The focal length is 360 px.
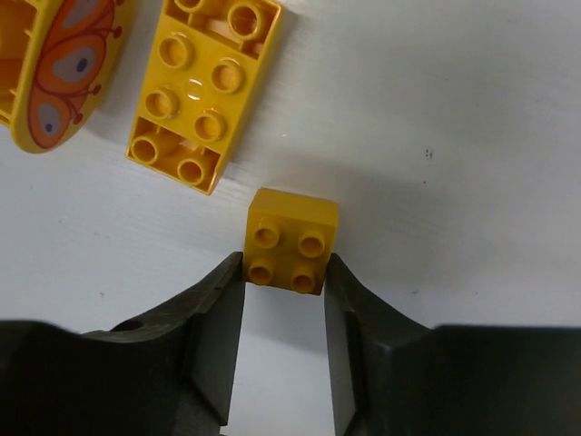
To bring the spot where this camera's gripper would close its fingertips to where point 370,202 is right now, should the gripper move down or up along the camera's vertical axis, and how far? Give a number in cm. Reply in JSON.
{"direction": "up", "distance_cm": 2.4}

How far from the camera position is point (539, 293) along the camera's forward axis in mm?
149

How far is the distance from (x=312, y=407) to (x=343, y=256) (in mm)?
98

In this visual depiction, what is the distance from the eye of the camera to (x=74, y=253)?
163 millimetres

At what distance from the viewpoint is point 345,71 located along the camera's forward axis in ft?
0.388

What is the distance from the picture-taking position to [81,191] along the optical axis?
14.8 centimetres

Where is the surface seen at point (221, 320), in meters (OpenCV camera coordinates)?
(-0.021, 0.029, 0.099)

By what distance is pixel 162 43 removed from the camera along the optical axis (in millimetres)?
100

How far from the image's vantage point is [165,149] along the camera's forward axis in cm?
11.7

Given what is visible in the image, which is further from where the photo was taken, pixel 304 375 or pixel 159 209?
pixel 304 375

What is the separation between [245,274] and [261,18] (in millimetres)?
85

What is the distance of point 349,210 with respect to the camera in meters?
0.141

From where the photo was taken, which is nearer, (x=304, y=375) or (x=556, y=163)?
(x=556, y=163)

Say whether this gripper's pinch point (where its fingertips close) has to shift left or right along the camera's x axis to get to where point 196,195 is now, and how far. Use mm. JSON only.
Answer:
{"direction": "left", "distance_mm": 35}

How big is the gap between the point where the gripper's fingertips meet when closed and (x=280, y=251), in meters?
0.021

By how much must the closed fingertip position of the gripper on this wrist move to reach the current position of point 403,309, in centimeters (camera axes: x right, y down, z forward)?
(5.3, 2.3, 1.0)

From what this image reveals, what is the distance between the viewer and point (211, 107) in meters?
0.110

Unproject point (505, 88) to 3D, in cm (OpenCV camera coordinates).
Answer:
(6.8, -4.2, 11.6)

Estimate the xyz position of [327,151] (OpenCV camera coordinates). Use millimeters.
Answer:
(10, -23, 131)

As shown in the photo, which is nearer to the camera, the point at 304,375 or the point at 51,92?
the point at 51,92

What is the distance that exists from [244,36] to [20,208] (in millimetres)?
129

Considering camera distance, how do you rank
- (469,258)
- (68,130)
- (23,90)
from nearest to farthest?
(23,90) < (68,130) < (469,258)

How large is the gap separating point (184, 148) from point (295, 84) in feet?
0.144

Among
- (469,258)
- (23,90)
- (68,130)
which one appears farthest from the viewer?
(469,258)

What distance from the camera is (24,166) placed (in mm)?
145

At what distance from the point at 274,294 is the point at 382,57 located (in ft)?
0.348

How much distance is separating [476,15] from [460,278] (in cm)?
9.8
